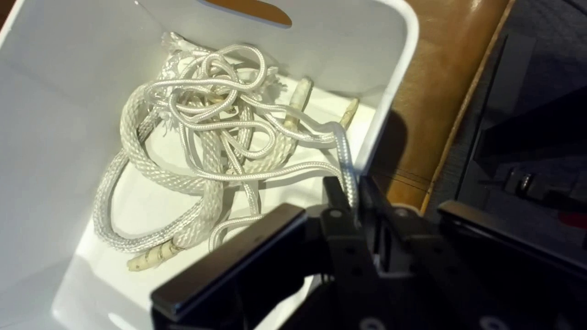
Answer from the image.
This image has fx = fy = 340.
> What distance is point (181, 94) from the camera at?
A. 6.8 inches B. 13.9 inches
B
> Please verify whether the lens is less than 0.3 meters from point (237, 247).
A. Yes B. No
A
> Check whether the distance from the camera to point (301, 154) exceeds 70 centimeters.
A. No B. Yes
A
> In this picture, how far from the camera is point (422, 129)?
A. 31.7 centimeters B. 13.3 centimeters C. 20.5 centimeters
A
